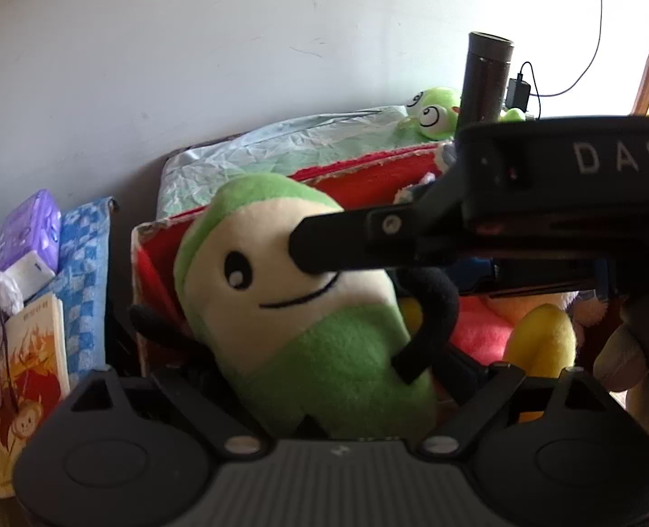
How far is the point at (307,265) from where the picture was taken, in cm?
9.2 cm
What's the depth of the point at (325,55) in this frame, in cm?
48.9 cm
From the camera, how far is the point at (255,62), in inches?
18.1 in
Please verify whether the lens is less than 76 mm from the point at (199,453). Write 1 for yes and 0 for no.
1
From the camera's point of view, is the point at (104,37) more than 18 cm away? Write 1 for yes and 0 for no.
1
